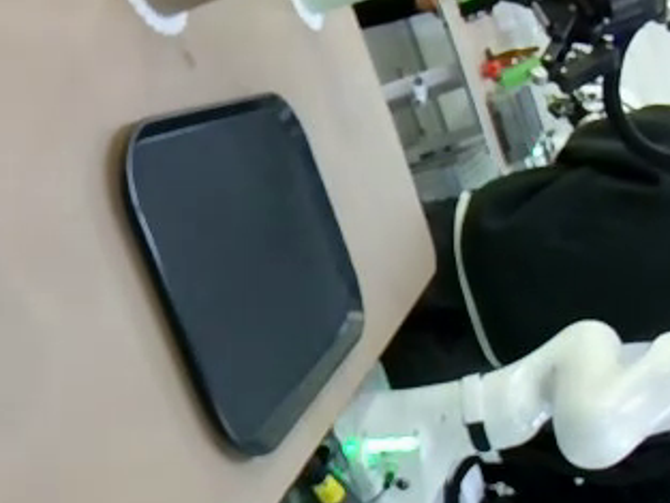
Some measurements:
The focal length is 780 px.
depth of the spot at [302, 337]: 69.9 centimetres
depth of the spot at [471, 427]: 103.9 centimetres
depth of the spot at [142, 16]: 59.3 centimetres
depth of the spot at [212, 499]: 51.0 centimetres
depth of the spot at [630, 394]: 92.9 centimetres
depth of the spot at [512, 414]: 100.8 centimetres
